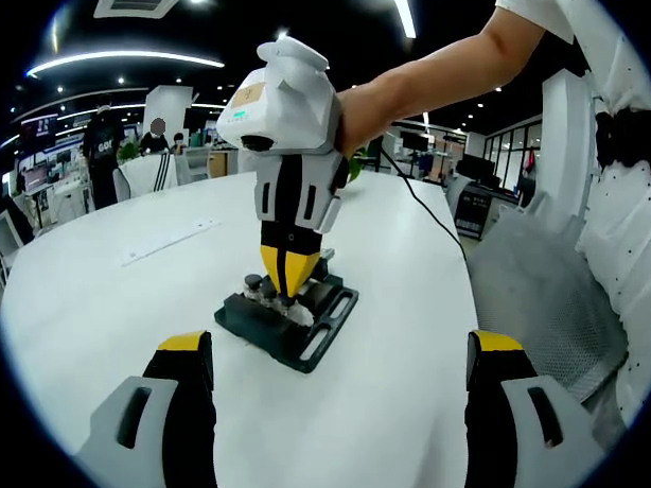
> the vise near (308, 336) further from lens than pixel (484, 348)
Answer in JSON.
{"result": true}
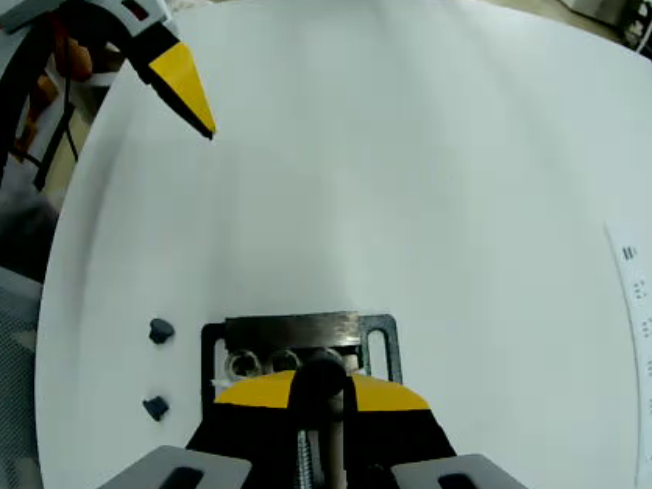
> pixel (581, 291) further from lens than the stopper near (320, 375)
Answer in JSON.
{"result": true}
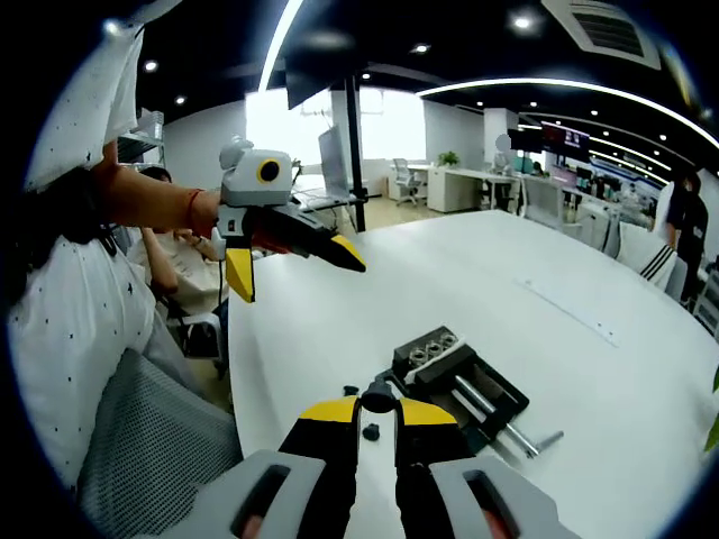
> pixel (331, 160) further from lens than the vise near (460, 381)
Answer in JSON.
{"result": true}
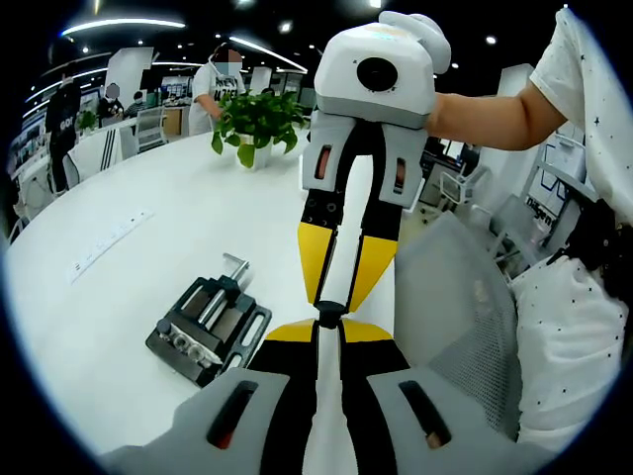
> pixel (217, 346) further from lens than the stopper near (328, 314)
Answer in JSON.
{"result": true}
